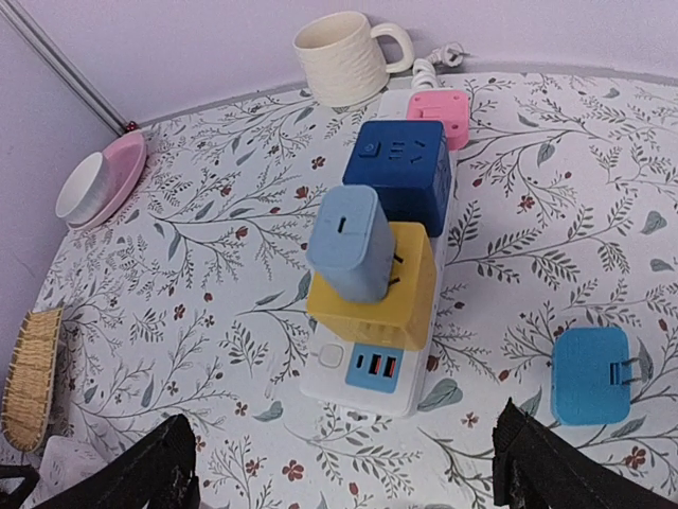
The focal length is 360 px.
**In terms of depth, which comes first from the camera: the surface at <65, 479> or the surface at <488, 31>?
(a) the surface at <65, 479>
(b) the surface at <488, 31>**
(a)

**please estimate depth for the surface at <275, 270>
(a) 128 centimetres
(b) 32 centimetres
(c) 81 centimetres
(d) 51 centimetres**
(b)

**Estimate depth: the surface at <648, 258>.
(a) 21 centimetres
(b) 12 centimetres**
(a)

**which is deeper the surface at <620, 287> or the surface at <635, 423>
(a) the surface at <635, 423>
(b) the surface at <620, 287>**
(b)

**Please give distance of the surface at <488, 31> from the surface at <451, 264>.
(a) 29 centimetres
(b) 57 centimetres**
(a)

